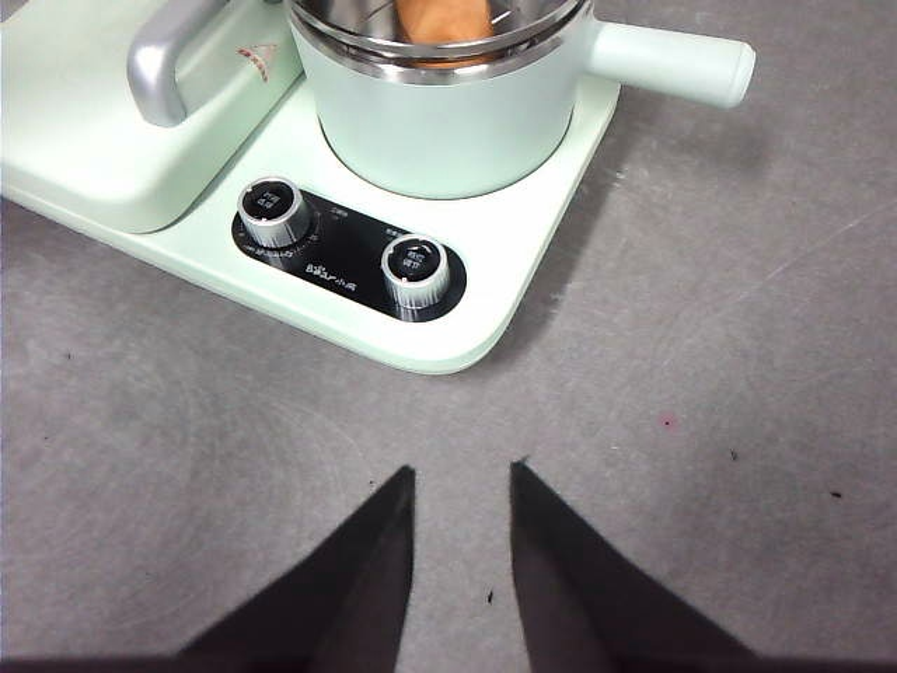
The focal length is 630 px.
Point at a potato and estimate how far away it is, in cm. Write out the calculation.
Location: (446, 21)
Edges: (401, 21), (489, 21)
Span in the image = 489 - 401 = 88 px
Real span ≈ 4.5 cm
Distance from the camera = focal length × real span / span in the image = 630 × 4.5 / 88 = 32.2 cm
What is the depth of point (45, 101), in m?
0.345
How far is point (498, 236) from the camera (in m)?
0.341
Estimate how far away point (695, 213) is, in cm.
41.3
